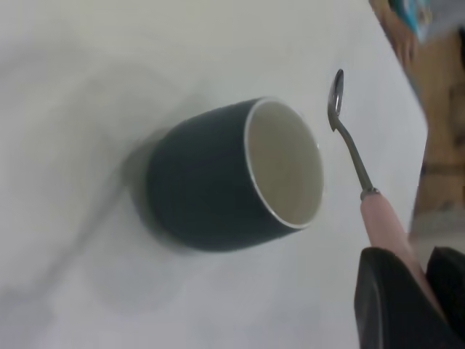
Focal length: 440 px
The grey cup is approximately 4.7 inches in width.
